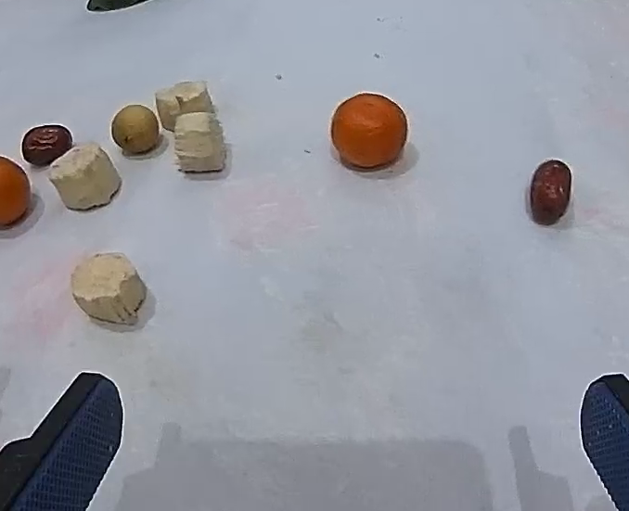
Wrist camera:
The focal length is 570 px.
How much distance separates the camera from pixel [486, 8]? Answer: 36.9 cm.
Is pixel [351, 233] more in the foreground than pixel [373, 79]? Answer yes or no. Answer: Yes.
distance camera pixel [43, 195] Answer: 26.5 cm.
Is the distance from the camera to pixel [525, 453] smaller than the distance from the camera to pixel [79, 321]? Answer yes or no. Answer: Yes.
